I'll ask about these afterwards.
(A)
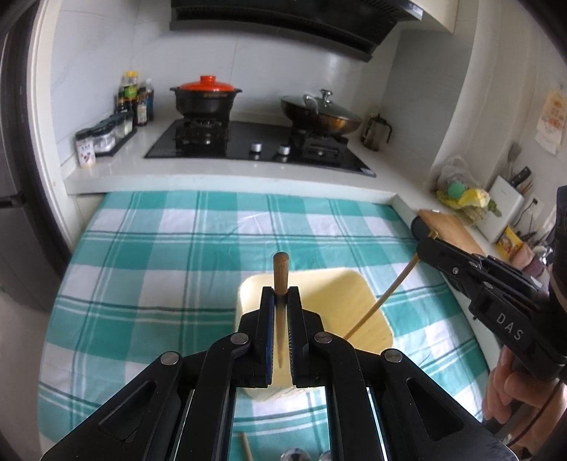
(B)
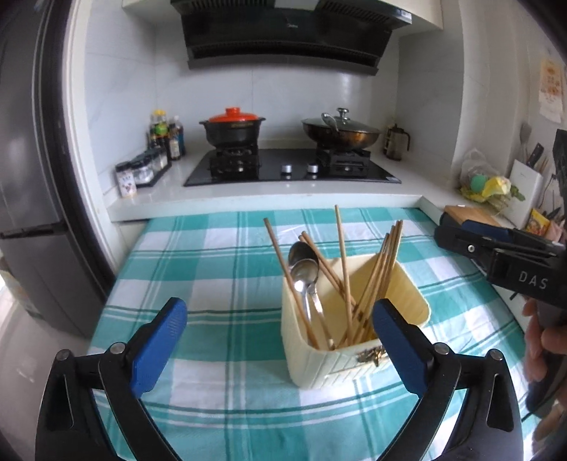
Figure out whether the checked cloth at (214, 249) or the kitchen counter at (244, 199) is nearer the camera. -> the checked cloth
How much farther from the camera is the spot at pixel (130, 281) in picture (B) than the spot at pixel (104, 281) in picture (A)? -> 9 cm
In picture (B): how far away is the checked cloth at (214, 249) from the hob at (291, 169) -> 43 cm
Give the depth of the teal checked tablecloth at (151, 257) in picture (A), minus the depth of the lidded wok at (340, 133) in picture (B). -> -34 cm
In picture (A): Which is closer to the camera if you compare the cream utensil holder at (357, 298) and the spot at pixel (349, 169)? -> the cream utensil holder at (357, 298)
